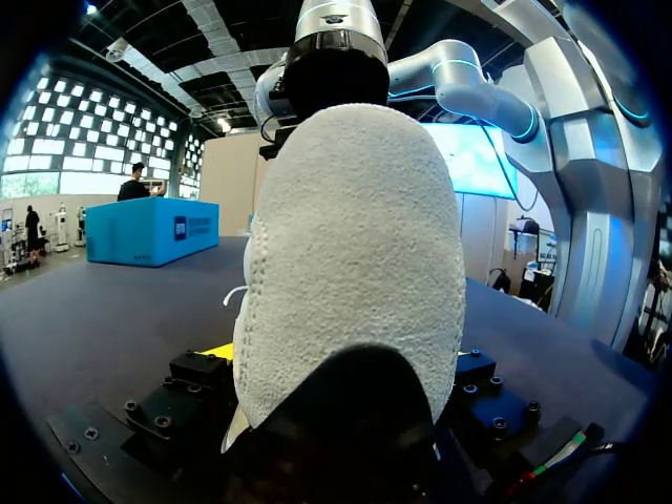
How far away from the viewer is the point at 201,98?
3.972 metres

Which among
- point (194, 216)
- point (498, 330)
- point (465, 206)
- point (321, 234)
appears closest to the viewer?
point (321, 234)

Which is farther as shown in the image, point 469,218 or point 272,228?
point 469,218

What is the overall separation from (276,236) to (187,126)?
750.3 cm

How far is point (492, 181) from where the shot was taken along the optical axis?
140.6 cm

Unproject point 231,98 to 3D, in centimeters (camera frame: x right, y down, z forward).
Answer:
(-276.2, -426.8, 435.3)

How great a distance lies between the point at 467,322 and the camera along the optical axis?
0.209 m

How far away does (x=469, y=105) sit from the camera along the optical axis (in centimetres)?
31.9

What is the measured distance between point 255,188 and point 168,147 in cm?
512.1

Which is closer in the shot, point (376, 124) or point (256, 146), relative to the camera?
point (376, 124)

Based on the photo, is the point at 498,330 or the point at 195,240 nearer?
the point at 498,330

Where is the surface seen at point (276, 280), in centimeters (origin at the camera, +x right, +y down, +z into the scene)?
(-1.6, 0.7, 6.0)

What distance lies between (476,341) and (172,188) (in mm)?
6954

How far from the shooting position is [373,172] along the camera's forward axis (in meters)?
0.060

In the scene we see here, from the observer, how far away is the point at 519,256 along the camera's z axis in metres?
2.044

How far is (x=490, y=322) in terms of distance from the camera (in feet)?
0.664

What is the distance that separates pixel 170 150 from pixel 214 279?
7.053 m

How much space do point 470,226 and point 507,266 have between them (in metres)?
0.796

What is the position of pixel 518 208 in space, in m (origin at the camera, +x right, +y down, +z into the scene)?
(2.447, -0.649, 2.154)

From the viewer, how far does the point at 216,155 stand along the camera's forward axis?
2.230 metres

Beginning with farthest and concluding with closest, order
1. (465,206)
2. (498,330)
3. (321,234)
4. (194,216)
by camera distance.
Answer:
(465,206), (194,216), (498,330), (321,234)

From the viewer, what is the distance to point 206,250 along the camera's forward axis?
0.566 meters

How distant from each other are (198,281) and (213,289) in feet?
0.154
